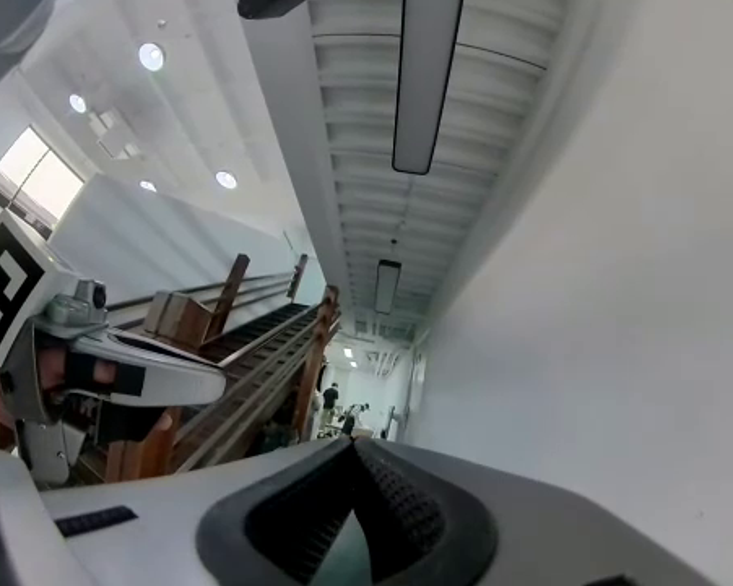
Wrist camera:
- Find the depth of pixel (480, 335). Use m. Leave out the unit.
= 1.3
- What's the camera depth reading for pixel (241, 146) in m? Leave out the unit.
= 2.0
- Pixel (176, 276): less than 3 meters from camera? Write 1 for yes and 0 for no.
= 1
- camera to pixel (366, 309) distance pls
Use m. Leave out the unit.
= 3.7
